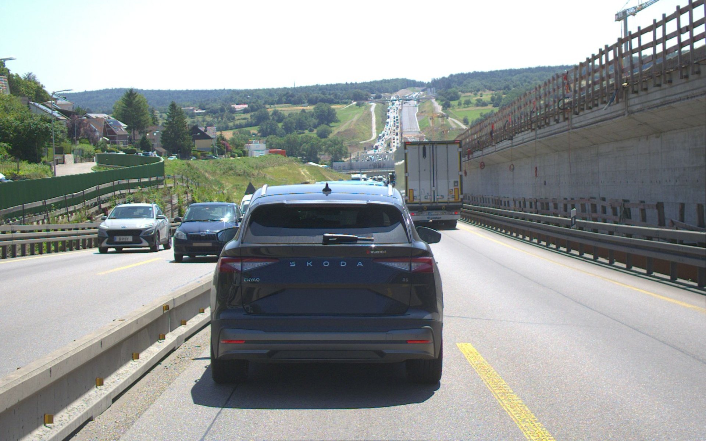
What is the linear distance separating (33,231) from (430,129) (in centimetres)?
2323

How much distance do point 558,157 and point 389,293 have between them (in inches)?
2136

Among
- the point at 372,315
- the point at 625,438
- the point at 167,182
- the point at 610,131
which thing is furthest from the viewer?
the point at 167,182

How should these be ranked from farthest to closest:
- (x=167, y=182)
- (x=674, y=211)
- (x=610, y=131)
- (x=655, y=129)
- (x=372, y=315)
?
(x=167, y=182)
(x=610, y=131)
(x=655, y=129)
(x=674, y=211)
(x=372, y=315)

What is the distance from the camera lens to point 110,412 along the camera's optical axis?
8.58 m

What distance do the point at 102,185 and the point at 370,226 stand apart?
1737 inches

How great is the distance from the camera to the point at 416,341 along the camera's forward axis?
888 cm

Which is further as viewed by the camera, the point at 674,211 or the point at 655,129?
the point at 655,129

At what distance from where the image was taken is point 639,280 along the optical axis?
23.5 m

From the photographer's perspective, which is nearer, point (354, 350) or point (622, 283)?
point (354, 350)

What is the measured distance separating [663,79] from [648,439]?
28.0 metres

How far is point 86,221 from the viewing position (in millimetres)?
46858

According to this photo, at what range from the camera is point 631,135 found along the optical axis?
4287 centimetres

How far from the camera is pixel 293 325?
8982 millimetres

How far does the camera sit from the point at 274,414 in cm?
882

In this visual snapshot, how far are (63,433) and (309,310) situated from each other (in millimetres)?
2107

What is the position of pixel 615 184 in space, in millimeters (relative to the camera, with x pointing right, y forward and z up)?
(9918, 47236, 1169)

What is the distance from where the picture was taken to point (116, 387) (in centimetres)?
895

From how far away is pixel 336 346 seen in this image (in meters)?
8.82

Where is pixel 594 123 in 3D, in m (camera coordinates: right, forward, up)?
(8.82, 45.70, 3.34)

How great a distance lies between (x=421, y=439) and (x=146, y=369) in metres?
3.13

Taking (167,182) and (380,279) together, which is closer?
(380,279)

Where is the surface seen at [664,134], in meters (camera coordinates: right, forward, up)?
(9.74, 39.14, 2.52)
